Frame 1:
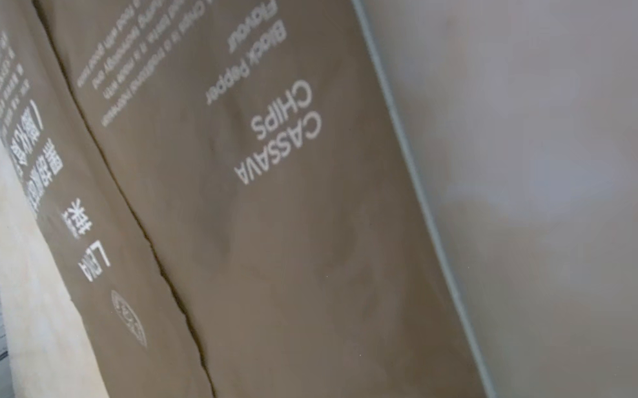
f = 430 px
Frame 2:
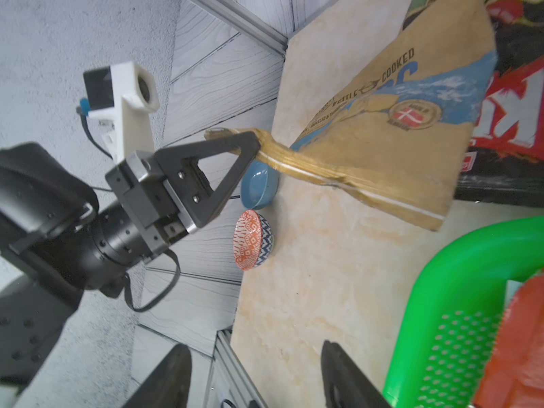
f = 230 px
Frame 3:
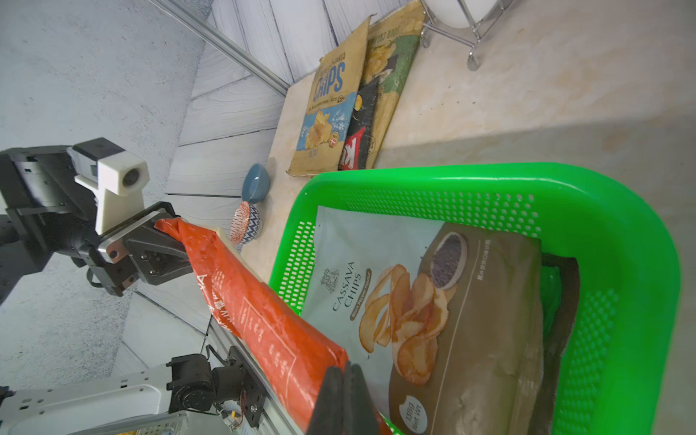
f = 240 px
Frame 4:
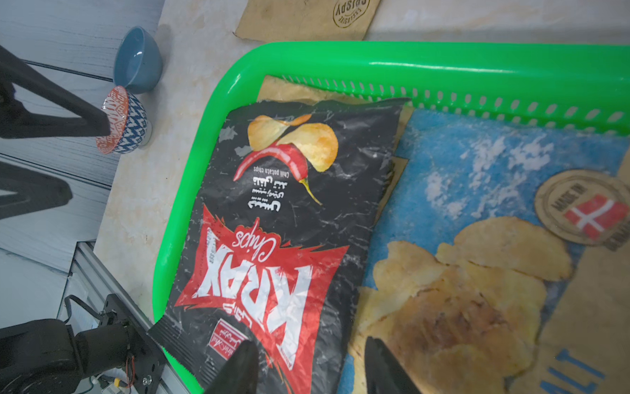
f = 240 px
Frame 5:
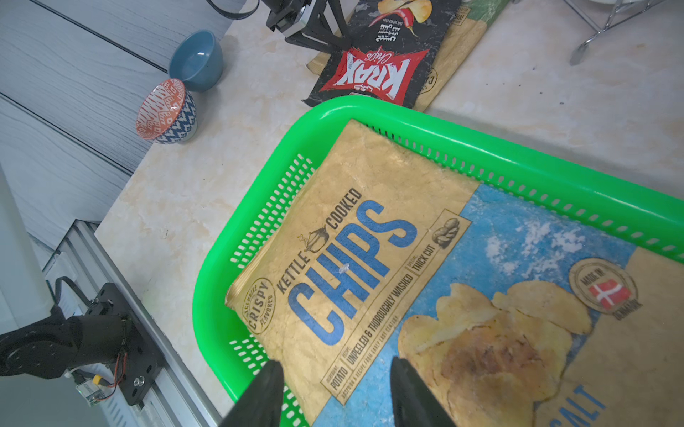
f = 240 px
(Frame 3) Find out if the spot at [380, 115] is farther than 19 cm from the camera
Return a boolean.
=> true
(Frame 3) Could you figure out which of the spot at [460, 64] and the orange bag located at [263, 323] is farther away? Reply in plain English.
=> the spot at [460, 64]
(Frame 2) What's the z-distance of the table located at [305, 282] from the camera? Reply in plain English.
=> The camera is 38.2 cm from the table located at [305, 282].
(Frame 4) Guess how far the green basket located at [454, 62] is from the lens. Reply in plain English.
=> That's 12.6 cm.
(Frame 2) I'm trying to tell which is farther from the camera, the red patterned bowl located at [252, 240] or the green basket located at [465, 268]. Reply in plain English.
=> It would be the red patterned bowl.
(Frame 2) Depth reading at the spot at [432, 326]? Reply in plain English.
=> Estimated at 15.7 cm.
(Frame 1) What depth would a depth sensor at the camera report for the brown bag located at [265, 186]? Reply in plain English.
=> I'd say 10.4 cm.
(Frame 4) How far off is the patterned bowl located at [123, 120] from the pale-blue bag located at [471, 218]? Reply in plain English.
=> Roughly 55.0 cm.
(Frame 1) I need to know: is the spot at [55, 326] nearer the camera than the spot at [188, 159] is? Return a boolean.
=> false
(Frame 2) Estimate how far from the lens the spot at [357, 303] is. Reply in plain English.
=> I'd estimate 30.2 cm.
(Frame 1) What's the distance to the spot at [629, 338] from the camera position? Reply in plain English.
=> Maybe 7.4 cm.
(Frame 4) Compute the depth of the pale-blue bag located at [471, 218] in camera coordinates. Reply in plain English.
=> About 11.0 cm.
